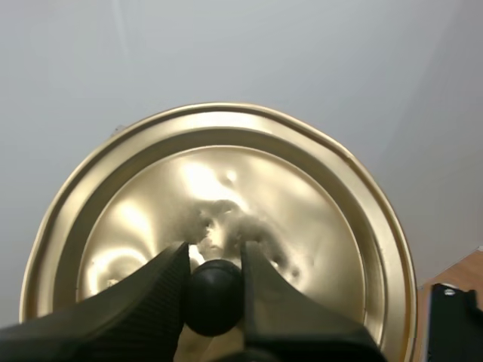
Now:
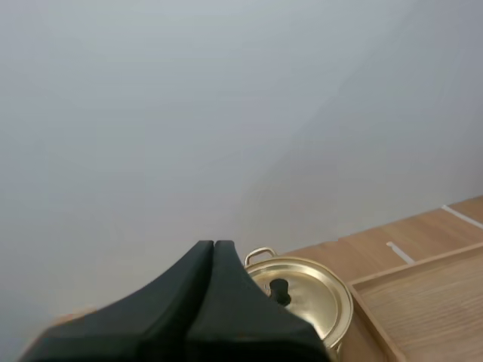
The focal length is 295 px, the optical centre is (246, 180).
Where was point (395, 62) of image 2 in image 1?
[408, 151]
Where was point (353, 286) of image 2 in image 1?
out of view
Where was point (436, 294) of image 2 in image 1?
out of view
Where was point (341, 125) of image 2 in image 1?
hidden
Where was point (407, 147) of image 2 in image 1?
[434, 210]
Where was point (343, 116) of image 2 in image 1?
hidden
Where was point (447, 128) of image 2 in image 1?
[467, 183]
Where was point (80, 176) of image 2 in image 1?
hidden
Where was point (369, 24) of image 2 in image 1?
[378, 130]
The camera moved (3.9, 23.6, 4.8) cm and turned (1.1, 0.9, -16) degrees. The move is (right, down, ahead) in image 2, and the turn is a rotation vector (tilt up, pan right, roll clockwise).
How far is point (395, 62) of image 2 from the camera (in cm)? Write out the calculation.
Match in image 1: (408, 151)
Lens distortion: small
Corrected for the turn = (408, 151) rotated by (-1.1, -0.9, 16) degrees = (403, 202)
Parallax in y = 202 - 62 = 140 px
Pixels from centre = 202 - 180 = 22 px
Depth = (focal length × move down - pixels from centre × move ahead) / parallax = (295 × 23.6 - 22 × 4.8) / 140 = (6962 - 105.6) / 140 = 6856.4 / 140 = 49.0 cm
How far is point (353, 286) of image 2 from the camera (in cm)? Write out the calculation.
Match in image 1: out of view, so can't triangulate
Depth ≈ 43.3 cm
